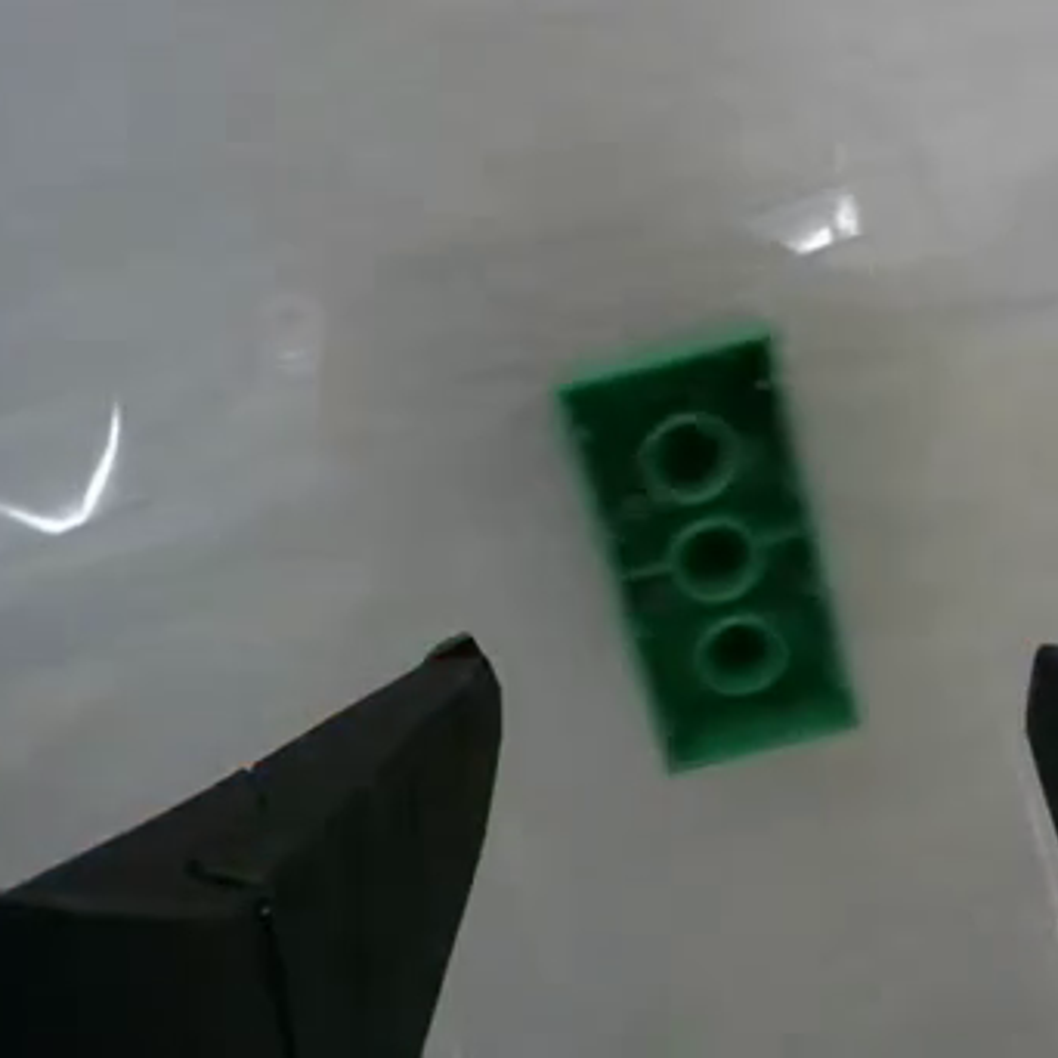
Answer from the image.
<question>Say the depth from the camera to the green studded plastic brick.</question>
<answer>14.0cm</answer>
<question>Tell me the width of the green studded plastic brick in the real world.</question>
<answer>3.0cm</answer>
